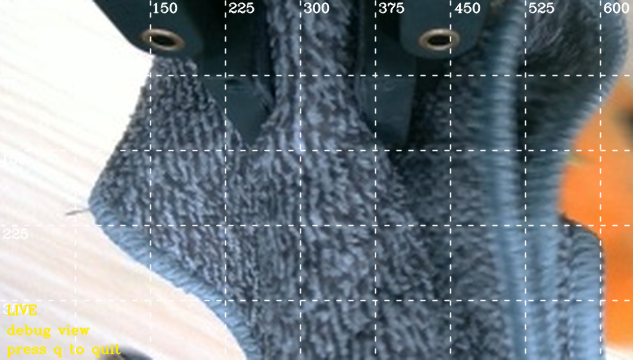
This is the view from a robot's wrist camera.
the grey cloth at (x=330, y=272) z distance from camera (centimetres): 9
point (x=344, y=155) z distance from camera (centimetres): 8
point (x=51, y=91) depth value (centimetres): 26
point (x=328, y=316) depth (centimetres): 9
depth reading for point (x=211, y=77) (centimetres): 8
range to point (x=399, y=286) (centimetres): 9
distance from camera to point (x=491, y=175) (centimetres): 9
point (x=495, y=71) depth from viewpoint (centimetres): 9
